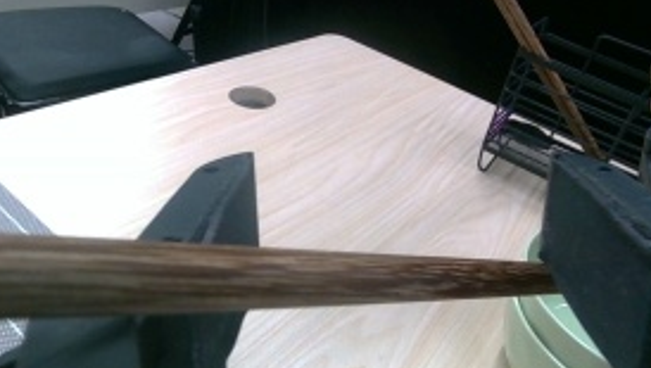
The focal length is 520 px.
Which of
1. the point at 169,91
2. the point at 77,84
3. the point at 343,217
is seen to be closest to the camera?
the point at 343,217

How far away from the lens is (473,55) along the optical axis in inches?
45.51

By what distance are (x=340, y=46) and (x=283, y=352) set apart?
501mm

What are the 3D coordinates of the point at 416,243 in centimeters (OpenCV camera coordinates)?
(7.2, 4.6, 40.5)

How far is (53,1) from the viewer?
1440mm

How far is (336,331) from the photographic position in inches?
12.81

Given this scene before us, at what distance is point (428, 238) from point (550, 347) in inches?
6.44

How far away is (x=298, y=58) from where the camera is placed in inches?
25.80

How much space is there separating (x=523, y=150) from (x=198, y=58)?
90.3cm

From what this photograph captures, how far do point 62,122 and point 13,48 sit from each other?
0.71m

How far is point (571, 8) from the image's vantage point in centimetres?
95.4

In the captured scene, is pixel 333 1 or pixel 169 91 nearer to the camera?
pixel 169 91

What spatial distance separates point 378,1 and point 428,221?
101.3 cm

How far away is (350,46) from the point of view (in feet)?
2.36

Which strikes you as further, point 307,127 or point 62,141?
point 307,127

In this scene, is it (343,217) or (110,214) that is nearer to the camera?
(110,214)

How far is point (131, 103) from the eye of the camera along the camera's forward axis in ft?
1.64

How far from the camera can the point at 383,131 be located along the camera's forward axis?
54.0 cm

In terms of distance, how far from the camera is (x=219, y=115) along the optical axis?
508 mm

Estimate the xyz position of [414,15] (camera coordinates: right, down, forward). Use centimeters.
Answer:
(22.0, -41.6, 123.8)

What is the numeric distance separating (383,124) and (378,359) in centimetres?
29.5

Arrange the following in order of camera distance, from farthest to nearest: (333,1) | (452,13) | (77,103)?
(333,1) → (452,13) → (77,103)

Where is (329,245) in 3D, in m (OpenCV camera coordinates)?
(0.003, 0.045, 0.386)
